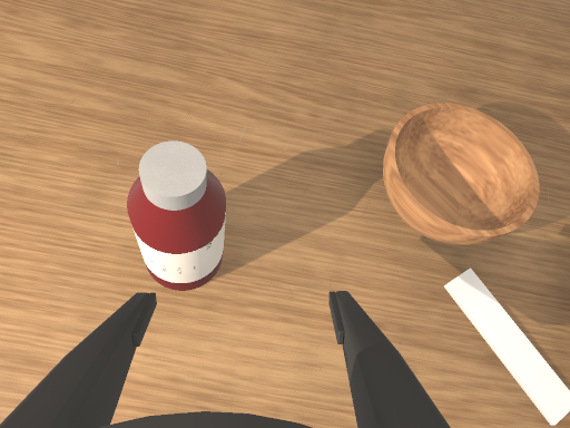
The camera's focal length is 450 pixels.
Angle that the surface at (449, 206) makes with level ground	0°
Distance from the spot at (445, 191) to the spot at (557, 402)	16 centimetres
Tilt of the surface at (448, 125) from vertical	14°
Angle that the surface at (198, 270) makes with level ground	90°
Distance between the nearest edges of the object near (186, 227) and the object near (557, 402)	15 centimetres
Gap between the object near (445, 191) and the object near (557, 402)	2 centimetres
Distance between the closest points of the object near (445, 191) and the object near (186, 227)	11 centimetres
